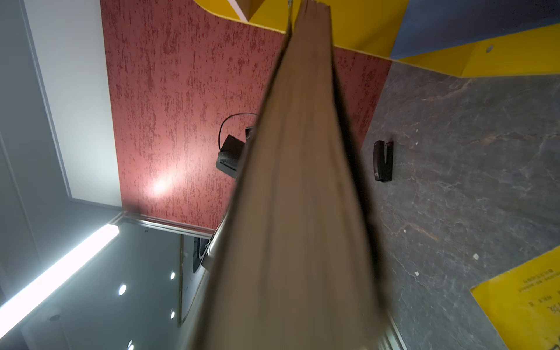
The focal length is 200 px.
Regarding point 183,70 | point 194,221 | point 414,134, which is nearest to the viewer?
point 414,134

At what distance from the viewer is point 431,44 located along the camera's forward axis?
0.246m

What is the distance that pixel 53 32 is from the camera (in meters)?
0.662

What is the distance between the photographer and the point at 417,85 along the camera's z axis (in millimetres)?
470

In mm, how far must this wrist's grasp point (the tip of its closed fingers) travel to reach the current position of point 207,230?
906

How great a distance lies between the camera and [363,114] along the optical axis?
0.716m

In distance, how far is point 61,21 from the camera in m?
0.648

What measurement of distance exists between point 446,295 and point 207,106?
780 mm

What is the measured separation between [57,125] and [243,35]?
0.814 m

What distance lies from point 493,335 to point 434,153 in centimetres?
26.8

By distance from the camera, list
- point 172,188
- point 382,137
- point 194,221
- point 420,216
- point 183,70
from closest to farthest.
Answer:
point 420,216, point 382,137, point 183,70, point 172,188, point 194,221

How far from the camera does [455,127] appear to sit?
0.351m

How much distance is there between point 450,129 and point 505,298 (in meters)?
0.254

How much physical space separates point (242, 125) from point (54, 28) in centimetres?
68.7

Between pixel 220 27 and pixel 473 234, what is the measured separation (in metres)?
0.782

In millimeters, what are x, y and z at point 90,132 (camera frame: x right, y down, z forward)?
(-743, -140, 783)

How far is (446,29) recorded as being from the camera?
0.227m

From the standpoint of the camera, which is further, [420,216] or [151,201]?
[151,201]

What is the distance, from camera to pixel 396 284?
41.5 centimetres

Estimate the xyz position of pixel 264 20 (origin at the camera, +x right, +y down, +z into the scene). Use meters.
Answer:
(-0.020, -0.235, 0.328)

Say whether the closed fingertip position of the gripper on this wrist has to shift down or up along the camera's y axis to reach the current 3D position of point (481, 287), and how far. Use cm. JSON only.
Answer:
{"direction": "down", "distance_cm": 8.6}

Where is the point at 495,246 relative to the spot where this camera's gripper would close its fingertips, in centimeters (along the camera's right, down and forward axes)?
(29.1, 4.5, 16.4)

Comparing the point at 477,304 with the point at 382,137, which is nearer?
the point at 477,304

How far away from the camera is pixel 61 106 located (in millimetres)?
752

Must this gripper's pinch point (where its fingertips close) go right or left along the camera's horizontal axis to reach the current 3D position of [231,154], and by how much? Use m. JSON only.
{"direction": "left", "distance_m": 0.090}

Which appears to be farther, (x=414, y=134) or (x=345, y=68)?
(x=345, y=68)

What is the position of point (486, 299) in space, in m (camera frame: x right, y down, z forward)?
(0.253, 0.146, 0.236)
